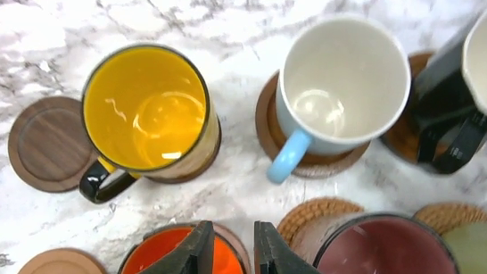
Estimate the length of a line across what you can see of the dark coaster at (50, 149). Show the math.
True span: about 8.8 cm
Edges: (35, 102), (64, 191)
Apparent span = sqrt((64 - 35)^2 + (191 - 102)^2) = 94 px
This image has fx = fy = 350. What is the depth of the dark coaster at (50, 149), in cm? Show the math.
Depth = focal length * true span / apparent span = 350 * 8.8 / 94 = 32.8 cm
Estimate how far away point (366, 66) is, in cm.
25.2
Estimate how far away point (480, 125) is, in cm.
21.8
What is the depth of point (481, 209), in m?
0.320
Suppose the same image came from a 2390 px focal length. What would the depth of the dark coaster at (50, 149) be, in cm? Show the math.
Depth = focal length * true span / apparent span = 2390 * 8.8 / 94 = 223.7 cm
